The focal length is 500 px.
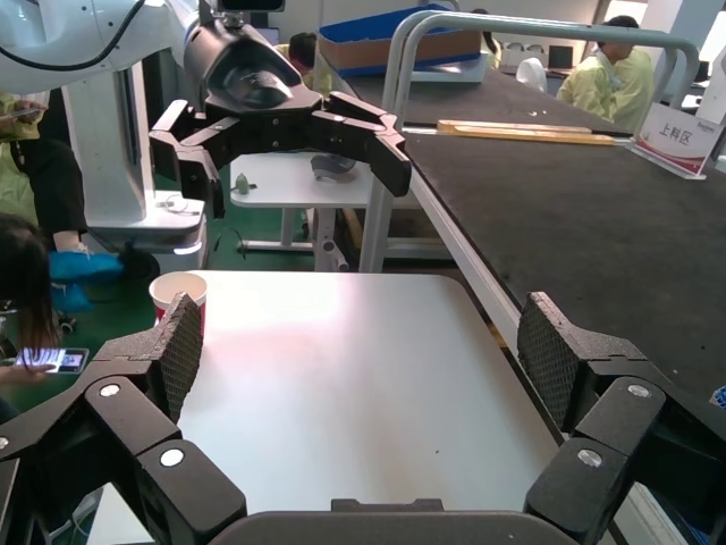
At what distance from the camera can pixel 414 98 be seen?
141.0 cm

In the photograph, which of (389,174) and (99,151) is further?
(99,151)

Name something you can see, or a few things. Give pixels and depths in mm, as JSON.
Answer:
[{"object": "white table", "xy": [342, 376], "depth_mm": 728}]

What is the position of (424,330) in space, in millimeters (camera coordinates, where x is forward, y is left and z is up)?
(831, -101, -97)

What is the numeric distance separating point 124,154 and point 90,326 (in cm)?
70.8

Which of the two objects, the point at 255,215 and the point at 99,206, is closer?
the point at 99,206

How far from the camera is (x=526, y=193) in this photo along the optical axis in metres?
0.838

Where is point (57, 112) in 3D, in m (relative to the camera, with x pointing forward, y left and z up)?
(1.788, 1.160, 0.607)

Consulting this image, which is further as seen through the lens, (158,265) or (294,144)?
(158,265)

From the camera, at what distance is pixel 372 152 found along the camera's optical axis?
300 millimetres

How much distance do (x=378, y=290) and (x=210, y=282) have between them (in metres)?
0.313

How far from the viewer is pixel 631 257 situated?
2.195 feet

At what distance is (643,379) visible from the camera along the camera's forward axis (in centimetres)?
10.9

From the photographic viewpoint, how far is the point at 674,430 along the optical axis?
0.101 metres

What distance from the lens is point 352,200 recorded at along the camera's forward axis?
140.9 cm

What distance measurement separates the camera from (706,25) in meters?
3.040

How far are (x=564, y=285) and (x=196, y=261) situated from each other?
182.6 cm

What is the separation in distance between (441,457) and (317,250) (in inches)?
41.70
